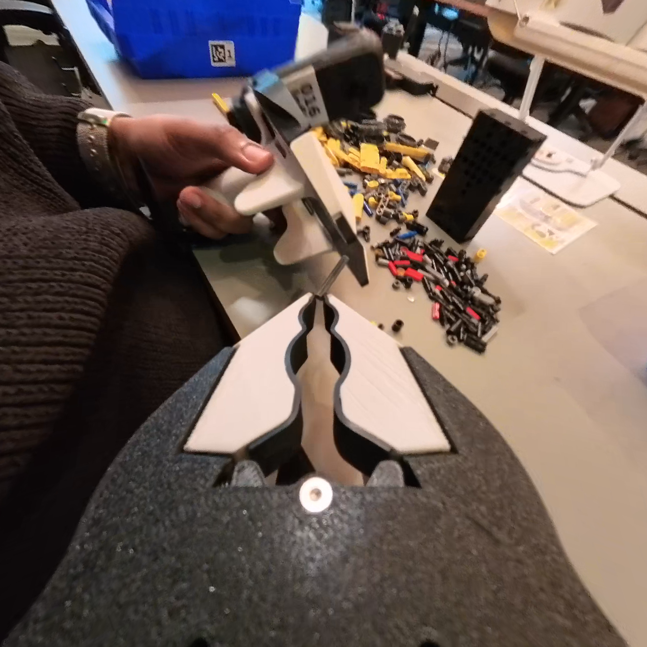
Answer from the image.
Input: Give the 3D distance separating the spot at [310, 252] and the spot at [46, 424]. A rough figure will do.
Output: ~6 inches
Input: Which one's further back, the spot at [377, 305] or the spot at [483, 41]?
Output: The spot at [483, 41]
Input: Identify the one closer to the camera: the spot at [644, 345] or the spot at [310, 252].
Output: The spot at [310, 252]
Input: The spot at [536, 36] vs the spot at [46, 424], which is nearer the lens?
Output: The spot at [46, 424]
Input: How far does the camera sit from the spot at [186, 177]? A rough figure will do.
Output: ~8 inches
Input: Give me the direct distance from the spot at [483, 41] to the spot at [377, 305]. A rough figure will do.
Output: ~85 inches
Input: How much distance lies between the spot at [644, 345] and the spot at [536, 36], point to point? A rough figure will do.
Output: ~15 inches
